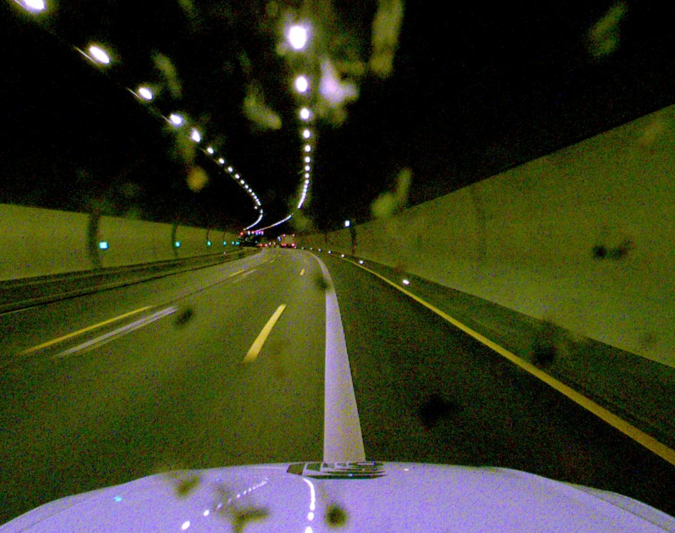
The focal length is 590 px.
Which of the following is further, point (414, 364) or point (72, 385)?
point (414, 364)

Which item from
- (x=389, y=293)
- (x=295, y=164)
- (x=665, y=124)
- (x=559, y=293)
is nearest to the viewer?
(x=665, y=124)

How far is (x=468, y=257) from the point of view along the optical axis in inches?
691

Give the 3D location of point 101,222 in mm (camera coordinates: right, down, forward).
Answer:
(-13485, -2507, 33401)

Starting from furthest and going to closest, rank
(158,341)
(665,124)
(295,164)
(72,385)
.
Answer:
(295,164), (158,341), (665,124), (72,385)

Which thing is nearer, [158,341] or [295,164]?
[158,341]

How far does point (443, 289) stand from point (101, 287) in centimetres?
1082

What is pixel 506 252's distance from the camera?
1384 cm

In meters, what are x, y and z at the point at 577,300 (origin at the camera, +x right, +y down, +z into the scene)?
(3.91, 0.53, 9.79)

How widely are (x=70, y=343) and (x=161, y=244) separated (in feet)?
131

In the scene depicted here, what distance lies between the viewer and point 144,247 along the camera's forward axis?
140ft

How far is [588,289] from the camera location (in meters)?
9.41

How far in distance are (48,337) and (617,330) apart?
28.7 feet

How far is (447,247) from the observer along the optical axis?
2052 centimetres

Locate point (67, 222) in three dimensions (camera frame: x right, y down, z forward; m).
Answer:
(-13.35, -2.17, 28.94)

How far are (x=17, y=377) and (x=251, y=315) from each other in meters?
5.74

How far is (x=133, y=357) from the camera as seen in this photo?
7.97 metres

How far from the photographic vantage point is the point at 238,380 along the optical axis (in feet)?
21.9

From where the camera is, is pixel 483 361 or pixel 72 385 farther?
pixel 483 361

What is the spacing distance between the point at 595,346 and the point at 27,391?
22.7ft

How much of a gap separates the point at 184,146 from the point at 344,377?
3082 cm

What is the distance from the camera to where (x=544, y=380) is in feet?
21.2

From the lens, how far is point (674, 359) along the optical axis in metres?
6.93
